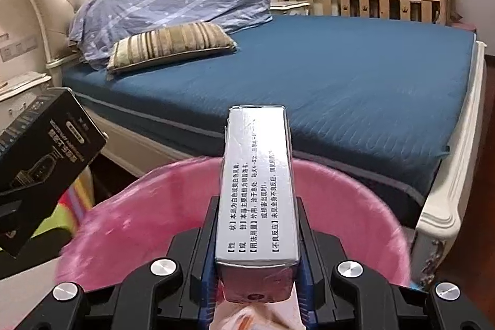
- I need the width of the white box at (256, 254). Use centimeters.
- Probably around 2.5 cm.
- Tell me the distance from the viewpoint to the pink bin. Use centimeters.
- Maybe 25.0 cm.
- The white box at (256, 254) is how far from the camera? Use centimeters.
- That's 8.7 cm.
